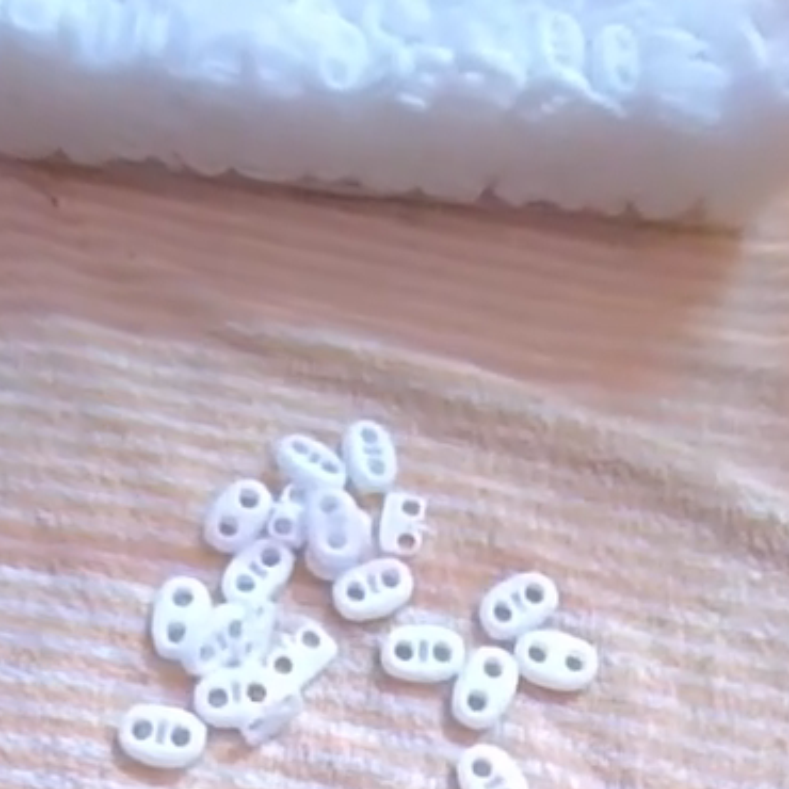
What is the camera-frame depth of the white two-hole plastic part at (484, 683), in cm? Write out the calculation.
Edge pixels: (505, 650), (463, 726)
True span across the line of sight ≈ 2.3 cm
Span in the image = √((505 − 463)² + (726 − 650)²) = 87 px
Focal length ≈ 1250 px
Depth = focal length × true span / span in the image = 1250 × 2.3 / 87 = 33.0 cm
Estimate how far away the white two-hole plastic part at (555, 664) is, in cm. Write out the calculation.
Edge pixels: (514, 657), (598, 657)
True span across the line of sight ≈ 2.3 cm
Span in the image = 598 − 514 = 84 px
Depth = focal length × true span / span in the image = 1250 × 2.3 / 84 = 34.2 cm
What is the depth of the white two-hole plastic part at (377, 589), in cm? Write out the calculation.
Edge pixels: (331, 589), (413, 589)
True span across the line of sight ≈ 2.3 cm
Span in the image = 413 − 331 = 82 px
Depth = focal length × true span / span in the image = 1250 × 2.3 / 82 = 35.1 cm
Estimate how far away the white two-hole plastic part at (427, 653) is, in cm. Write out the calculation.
Edge pixels: (378, 653), (465, 653)
True span across the line of sight ≈ 2.4 cm
Span in the image = 465 − 378 = 87 px
Depth = focal length × true span / span in the image = 1250 × 2.4 / 87 = 34.5 cm
